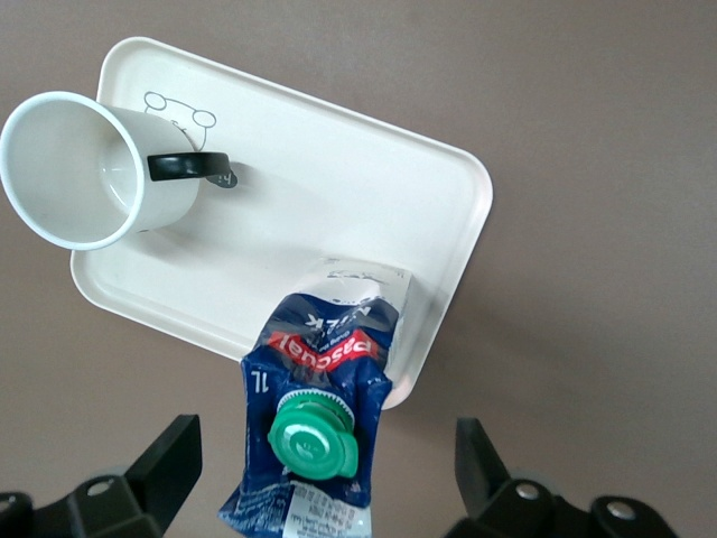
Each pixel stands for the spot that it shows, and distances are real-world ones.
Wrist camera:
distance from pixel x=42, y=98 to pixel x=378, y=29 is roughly 21.8 centimeters
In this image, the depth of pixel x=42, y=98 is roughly 25.2 centimeters.
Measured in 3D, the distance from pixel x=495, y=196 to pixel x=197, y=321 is 26.8 centimeters.
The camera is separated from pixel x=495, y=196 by 32.2 centimeters.
